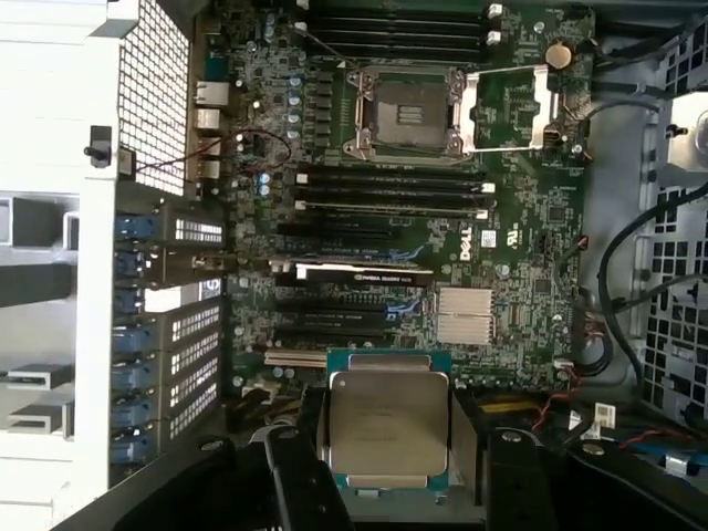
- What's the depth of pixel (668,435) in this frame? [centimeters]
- The depth is 30.2 cm.
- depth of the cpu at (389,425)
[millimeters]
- It's roughly 157 mm from the lens.
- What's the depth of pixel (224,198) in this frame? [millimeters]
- Maybe 351 mm.
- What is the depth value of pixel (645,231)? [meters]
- I'd say 0.366 m.
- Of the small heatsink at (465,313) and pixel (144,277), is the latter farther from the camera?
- No
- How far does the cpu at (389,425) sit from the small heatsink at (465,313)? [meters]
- Straight line: 0.207 m.
